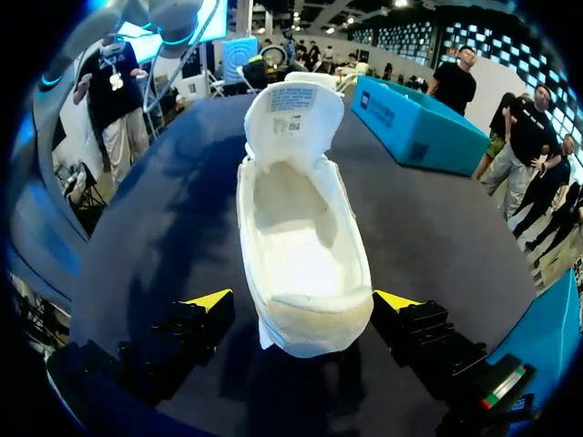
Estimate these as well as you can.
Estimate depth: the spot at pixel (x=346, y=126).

Roughly 47.2 centimetres.

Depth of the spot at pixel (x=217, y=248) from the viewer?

Roughly 21.6 centimetres.

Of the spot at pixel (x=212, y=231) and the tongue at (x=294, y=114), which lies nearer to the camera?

The tongue at (x=294, y=114).

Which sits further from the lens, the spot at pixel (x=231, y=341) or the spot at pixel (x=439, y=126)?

The spot at pixel (x=439, y=126).

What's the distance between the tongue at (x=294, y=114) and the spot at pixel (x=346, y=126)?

Roughly 40.6 centimetres.

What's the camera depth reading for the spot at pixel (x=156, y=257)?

Roughly 19.7 centimetres.

